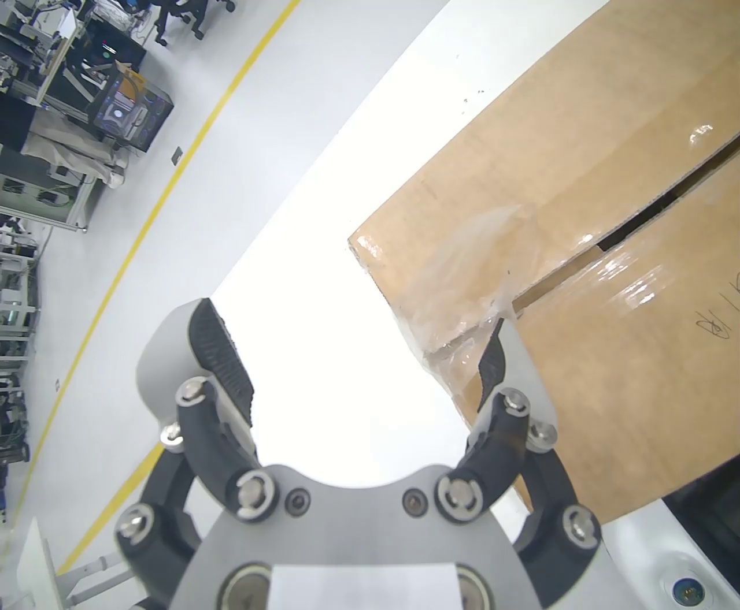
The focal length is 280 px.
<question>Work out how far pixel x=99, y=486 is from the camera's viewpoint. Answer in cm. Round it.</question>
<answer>Pixel x=99, y=486 sits about 196 centimetres away.</answer>
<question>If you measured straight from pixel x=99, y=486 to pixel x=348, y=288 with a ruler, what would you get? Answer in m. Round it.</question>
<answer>Roughly 2.90 metres.</answer>
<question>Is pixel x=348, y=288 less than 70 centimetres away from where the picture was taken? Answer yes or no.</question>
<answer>Yes</answer>
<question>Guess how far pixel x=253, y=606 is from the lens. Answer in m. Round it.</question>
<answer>Roughly 0.05 metres.</answer>
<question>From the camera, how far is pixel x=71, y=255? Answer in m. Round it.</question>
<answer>The depth is 2.73 metres.</answer>
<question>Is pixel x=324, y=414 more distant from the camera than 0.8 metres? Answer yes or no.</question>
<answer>No</answer>
